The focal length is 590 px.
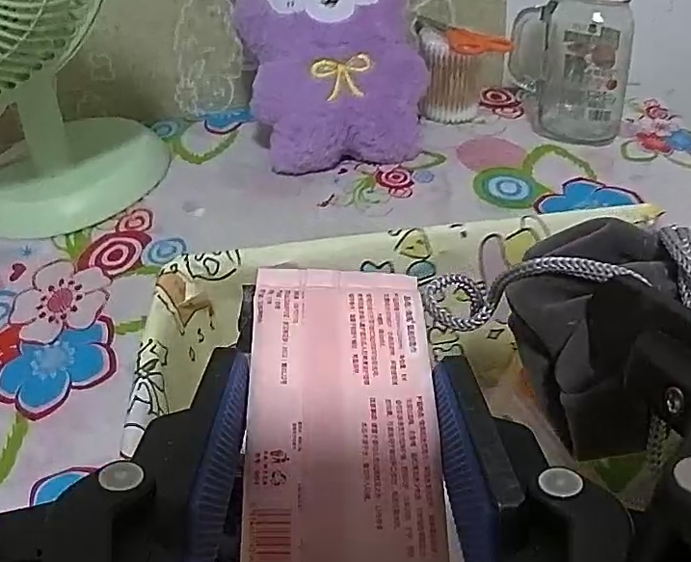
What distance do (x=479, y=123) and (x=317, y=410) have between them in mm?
430

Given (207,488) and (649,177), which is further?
(649,177)

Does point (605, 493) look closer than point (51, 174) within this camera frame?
Yes

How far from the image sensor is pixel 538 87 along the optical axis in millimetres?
464

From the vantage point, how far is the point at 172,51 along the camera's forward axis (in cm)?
50.7

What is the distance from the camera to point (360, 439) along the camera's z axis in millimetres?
115

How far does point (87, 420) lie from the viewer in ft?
0.884

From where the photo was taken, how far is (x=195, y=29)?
49.7 centimetres

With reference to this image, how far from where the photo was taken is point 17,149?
1.523 feet

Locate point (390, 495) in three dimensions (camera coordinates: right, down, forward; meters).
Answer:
(0.009, 0.041, 0.109)

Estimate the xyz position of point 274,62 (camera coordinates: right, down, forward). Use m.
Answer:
(-0.053, -0.162, 0.419)

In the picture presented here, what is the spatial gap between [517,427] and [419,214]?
0.307m

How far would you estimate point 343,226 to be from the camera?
15.43 inches

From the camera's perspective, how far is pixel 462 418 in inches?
4.01

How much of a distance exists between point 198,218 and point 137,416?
0.271 m

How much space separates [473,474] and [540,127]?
45.3 centimetres

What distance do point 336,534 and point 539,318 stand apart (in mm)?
61

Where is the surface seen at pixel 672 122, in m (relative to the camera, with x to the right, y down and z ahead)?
(0.315, -0.143, 0.493)

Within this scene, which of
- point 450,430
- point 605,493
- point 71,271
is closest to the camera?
point 605,493

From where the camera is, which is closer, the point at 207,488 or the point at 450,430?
the point at 207,488

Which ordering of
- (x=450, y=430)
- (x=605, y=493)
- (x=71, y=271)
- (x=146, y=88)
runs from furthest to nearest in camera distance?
(x=146, y=88) > (x=71, y=271) > (x=450, y=430) > (x=605, y=493)

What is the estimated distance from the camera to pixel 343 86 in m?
0.412
